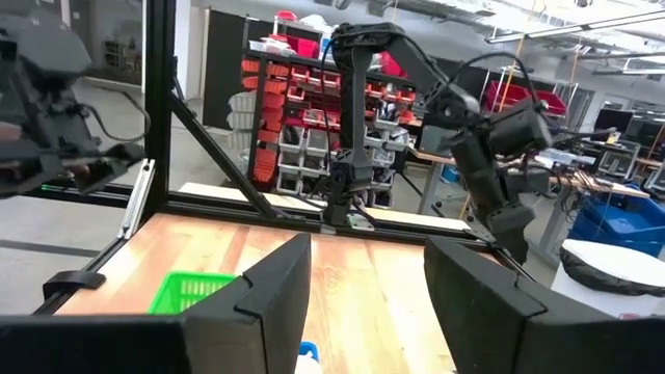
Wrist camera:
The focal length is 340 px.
Depth comparison of the point at [643, 292] and the point at [498, 306]: the farther is the point at [643, 292].
Taking depth into account, the point at [498, 306] and the point at [192, 65] are 5.63 meters apart.
The 3D distance between the point at [641, 277] and the point at [505, 118] comes to 1.43 meters.
distance from the point at [539, 53] to the point at [322, 316] is roughly 5.70 meters
Between the point at [505, 118] and the point at [539, 53], the nearer to the camera turns out to be the point at [505, 118].
The depth of the point at [322, 316] is 0.47 meters.
Comparing the point at [192, 65] and the point at [641, 277], the more distant object is the point at [192, 65].
